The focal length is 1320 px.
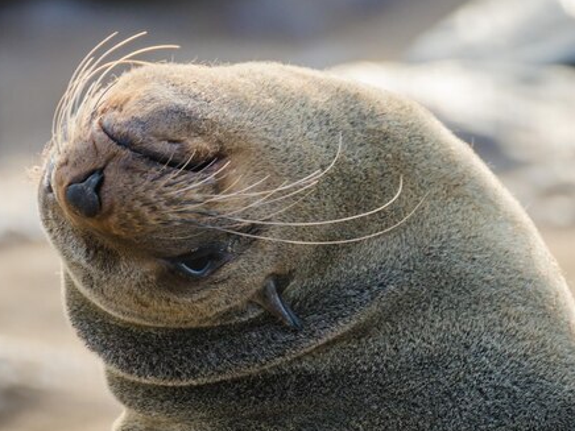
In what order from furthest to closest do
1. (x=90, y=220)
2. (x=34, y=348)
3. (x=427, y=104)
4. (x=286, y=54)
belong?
(x=286, y=54), (x=427, y=104), (x=34, y=348), (x=90, y=220)

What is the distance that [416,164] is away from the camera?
2.94m

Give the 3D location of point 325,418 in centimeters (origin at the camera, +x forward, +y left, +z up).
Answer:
(287, -8, -44)

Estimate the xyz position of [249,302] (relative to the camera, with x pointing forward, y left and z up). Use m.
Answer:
(2.82, 0.08, -0.19)

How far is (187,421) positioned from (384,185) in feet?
2.26

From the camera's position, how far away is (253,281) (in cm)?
277

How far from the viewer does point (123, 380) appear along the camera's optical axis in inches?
120

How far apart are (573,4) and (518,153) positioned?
13.1 feet

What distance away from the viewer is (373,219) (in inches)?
113

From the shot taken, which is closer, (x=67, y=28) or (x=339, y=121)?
(x=339, y=121)

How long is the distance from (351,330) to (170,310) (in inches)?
15.5

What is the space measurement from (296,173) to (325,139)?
0.12 meters

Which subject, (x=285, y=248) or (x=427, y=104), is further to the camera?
(x=427, y=104)

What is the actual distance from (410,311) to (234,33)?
49.0ft

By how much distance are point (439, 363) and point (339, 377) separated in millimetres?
220

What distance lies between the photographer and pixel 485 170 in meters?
3.11

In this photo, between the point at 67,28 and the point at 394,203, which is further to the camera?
the point at 67,28

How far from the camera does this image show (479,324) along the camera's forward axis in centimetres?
284

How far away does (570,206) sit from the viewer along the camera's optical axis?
33.1 feet

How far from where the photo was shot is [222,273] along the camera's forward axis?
108 inches

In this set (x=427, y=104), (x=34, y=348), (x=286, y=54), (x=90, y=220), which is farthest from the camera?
(x=286, y=54)

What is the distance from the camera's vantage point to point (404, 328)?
2.84m

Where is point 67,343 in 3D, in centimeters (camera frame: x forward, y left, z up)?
(853, 141, -82)
